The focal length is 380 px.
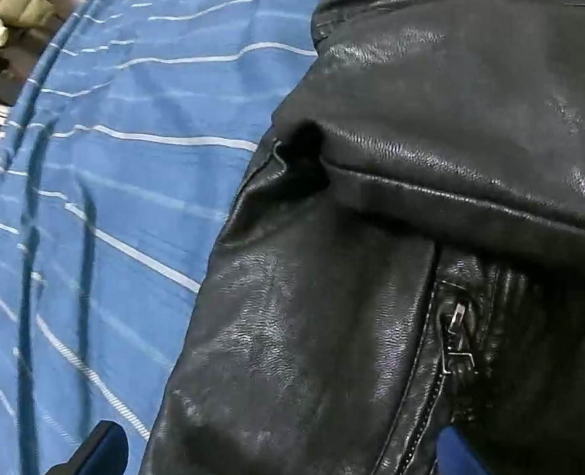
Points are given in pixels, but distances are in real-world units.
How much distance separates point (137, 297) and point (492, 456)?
173 millimetres

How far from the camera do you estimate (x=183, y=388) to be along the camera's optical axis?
12.3cm

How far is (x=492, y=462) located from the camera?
2.67 inches

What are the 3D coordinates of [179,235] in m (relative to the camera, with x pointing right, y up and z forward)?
(-0.057, 0.002, 0.184)

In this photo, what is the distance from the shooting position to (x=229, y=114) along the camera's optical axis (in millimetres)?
203

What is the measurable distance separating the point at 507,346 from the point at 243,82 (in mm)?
191

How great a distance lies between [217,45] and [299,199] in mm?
178

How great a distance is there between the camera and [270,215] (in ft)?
0.451

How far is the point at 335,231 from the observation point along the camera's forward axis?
0.127 meters

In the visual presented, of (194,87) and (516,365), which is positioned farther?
(194,87)

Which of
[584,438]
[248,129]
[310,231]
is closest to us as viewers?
[584,438]

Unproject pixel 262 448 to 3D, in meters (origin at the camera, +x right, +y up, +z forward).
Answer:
(-0.009, -0.066, 0.105)

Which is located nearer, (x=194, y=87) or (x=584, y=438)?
(x=584, y=438)

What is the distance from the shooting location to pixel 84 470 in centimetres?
6.8

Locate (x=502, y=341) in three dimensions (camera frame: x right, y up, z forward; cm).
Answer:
(6.2, -2.8, 9.6)

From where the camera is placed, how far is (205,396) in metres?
0.119

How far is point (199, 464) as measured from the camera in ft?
0.353

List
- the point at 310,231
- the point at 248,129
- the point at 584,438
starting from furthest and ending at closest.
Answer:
the point at 248,129 > the point at 310,231 > the point at 584,438

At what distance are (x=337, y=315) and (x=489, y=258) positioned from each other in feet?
0.166

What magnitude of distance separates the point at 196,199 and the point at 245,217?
6.0 centimetres

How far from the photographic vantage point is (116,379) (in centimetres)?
16.9

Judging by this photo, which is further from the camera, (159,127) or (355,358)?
(159,127)

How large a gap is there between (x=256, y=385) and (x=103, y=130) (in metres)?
0.258
